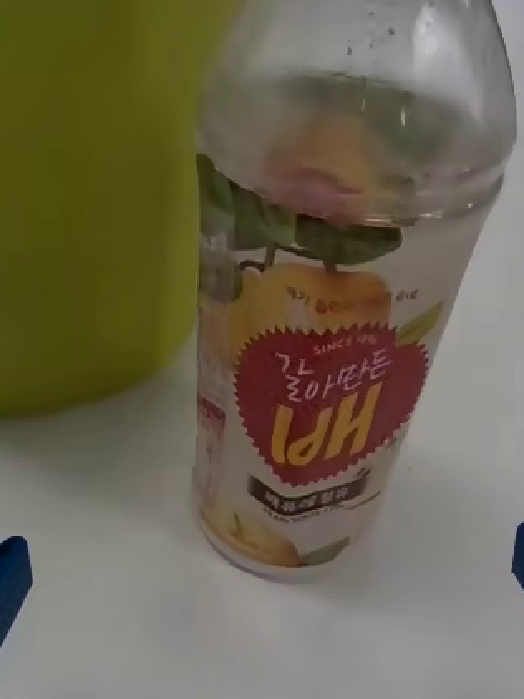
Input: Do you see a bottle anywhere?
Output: yes
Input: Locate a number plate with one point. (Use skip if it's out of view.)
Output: skip
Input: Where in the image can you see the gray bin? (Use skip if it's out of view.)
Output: skip
